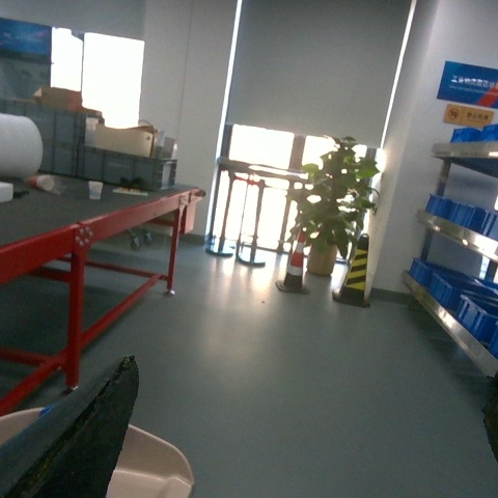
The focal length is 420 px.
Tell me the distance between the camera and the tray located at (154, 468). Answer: 37.8 cm
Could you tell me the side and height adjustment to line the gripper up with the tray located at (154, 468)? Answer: left 11.6 cm, then down 28.6 cm
